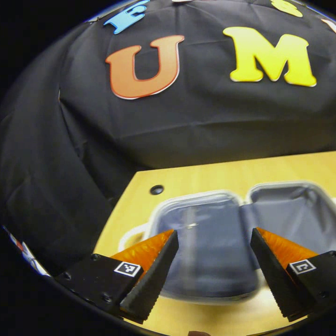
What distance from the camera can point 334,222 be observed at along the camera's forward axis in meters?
0.136

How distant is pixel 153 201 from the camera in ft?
1.449

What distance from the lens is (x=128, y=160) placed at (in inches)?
24.20

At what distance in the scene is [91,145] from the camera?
1.943 ft

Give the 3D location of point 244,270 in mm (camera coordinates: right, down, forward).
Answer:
(104, 192, 161)

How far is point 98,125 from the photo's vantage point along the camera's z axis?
54.9 cm

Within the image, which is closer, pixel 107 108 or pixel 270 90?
pixel 270 90

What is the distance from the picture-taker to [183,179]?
510 mm

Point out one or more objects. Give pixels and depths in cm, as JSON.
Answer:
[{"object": "small suitcase", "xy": [217, 233], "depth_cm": 24.3}, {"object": "wooden table", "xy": [245, 170], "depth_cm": 46.4}]

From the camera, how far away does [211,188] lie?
42.9cm

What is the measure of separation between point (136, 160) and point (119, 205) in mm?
228

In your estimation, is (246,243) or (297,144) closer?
(246,243)

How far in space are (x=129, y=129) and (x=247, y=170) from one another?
0.470 meters

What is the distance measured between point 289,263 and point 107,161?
689 millimetres

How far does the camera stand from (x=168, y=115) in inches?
18.93

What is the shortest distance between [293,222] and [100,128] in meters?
0.728

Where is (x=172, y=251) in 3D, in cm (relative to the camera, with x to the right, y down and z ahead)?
(-0.2, 8.8, 12.0)

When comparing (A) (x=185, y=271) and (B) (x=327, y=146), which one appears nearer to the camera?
(A) (x=185, y=271)
